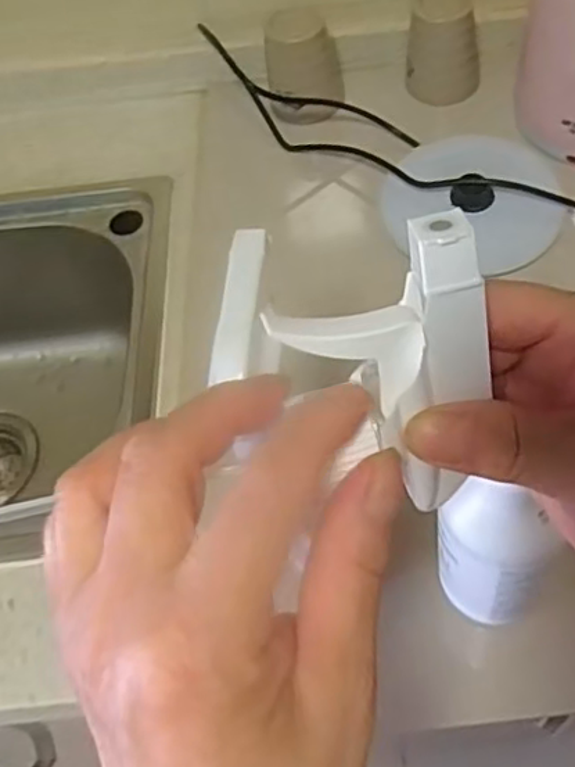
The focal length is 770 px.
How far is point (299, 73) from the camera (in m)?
0.700
